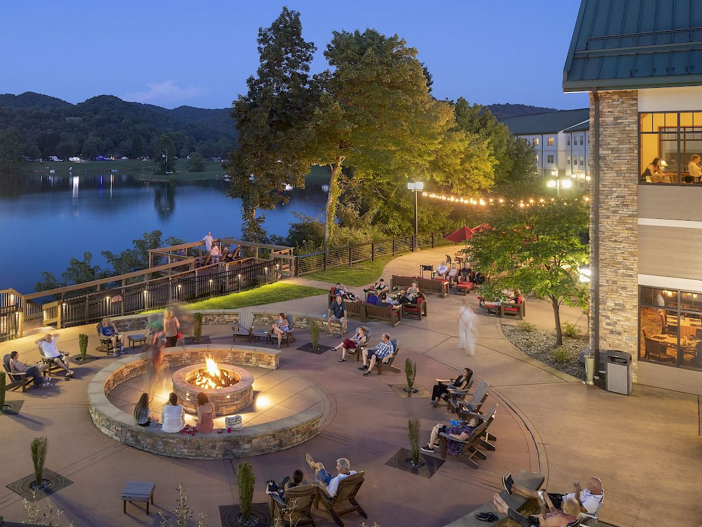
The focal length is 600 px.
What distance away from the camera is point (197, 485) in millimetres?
9750

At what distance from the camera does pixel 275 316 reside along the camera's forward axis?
2034cm

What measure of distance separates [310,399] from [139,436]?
13.0 ft

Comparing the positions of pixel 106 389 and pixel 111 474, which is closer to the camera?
pixel 111 474

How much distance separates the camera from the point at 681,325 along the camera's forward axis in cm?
1427

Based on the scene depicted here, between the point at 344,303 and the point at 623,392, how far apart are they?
9090 millimetres

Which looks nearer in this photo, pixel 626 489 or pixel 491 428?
pixel 626 489

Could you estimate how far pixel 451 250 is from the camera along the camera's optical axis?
37156 mm

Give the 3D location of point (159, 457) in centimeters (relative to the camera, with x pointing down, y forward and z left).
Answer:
(347, 1077, 343)

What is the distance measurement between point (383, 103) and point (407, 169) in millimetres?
4124

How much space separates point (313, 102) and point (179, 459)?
89.5ft

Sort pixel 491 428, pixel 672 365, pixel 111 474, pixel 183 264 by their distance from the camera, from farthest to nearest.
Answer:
pixel 183 264 > pixel 672 365 > pixel 491 428 > pixel 111 474

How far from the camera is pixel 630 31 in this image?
1514cm

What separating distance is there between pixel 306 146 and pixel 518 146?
3162 centimetres

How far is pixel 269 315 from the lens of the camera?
20406 millimetres

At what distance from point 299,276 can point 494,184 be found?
2395 cm

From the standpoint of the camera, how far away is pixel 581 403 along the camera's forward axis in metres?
13.7

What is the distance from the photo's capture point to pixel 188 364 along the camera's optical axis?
16.2m

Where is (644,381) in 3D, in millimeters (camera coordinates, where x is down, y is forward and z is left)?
(2936, 14953, -7323)

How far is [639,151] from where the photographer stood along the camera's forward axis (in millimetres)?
14555

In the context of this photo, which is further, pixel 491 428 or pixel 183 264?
pixel 183 264

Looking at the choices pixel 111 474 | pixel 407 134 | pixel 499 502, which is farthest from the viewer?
pixel 407 134

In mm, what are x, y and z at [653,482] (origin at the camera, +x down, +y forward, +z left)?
(3681, 10086, -5077)
